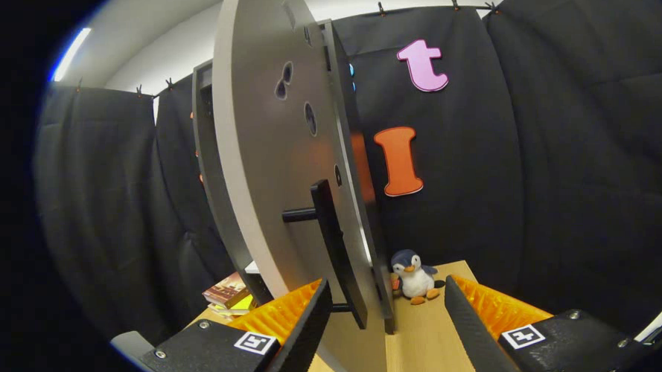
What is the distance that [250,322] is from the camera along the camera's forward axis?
97 mm

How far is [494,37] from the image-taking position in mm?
713

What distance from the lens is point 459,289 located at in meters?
0.11

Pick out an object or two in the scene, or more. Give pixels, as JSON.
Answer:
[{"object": "matt dark handle", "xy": [334, 253]}]

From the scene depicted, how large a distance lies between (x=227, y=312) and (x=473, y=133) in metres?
1.24

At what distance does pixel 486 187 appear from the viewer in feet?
2.71

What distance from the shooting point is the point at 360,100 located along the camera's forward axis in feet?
2.92

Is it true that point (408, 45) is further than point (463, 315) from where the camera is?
Yes

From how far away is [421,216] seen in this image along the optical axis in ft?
2.98

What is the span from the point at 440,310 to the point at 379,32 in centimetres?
121.0

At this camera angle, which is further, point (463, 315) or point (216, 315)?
point (216, 315)

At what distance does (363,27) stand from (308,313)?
1.16m

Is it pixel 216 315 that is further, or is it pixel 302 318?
pixel 216 315

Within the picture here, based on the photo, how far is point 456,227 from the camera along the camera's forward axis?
2.888 feet

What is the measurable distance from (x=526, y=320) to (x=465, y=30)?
3.886 feet

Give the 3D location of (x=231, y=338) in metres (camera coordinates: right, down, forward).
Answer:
(-0.045, 0.069, 0.074)

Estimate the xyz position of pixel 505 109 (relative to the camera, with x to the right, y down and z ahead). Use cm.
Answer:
(68.1, -35.9, 74.6)

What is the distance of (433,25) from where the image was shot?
777 millimetres
